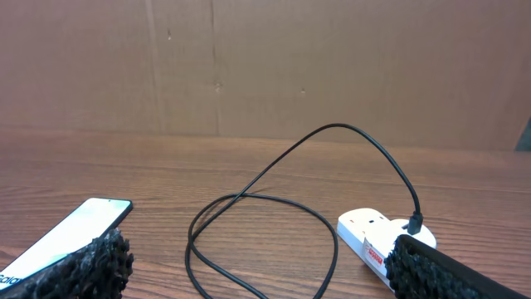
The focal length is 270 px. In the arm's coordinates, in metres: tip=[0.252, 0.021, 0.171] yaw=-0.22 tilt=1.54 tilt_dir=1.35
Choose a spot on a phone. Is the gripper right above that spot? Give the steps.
Phone: pixel (100, 213)
Spot straight below the gripper: below the image
Gap right in the image ≈ -0.231 m
Gap up in the image ≈ 0.227 m
Image right, in the arm's axes = (cos(yaw), sin(yaw)) = (cos(-0.22), sin(-0.22)) = (0.976, -0.218)
Image up, in the arm's axes = (-sin(yaw), cos(yaw)) = (0.218, 0.976)
Move = gap right × image right + gap up × image up = -0.231 × (0.976, -0.218) + 0.227 × (0.218, 0.976) = (-0.176, 0.272) m
Goal = tip + move = (0.252, 0.021) + (-0.176, 0.272) = (0.076, 0.293) m
Length of the move = √((-0.176)² + 0.272²) = 0.324 m
Lined up (within 0.02 m)? 0.324 ≥ 0.02, so no
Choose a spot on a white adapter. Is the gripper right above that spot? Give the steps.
White adapter: pixel (367, 231)
Spot straight below the gripper: below the image
Gap right in the image ≈ 0.115 m
Gap up in the image ≈ 0.156 m
Image right, in the arm's axes = (cos(yaw), sin(yaw)) = (cos(-0.22), sin(-0.22)) = (0.976, -0.218)
Image up, in the arm's axes = (-sin(yaw), cos(yaw)) = (0.218, 0.976)
Move = gap right × image right + gap up × image up = 0.115 × (0.976, -0.218) + 0.156 × (0.218, 0.976) = (0.146, 0.127) m
Goal = tip + move = (0.252, 0.021) + (0.146, 0.127) = (0.398, 0.148) m
Length of the move = √(0.146² + 0.127²) = 0.194 m
Lined up (within 0.02 m)? 0.194 ≥ 0.02, so no
